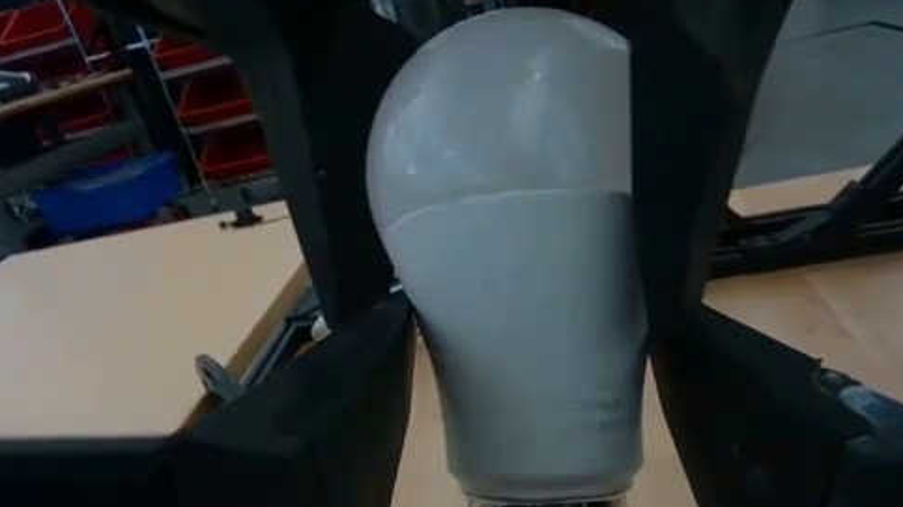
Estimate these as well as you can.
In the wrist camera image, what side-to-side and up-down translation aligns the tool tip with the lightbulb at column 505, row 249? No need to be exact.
Shift it 1cm to the left and 2cm up.

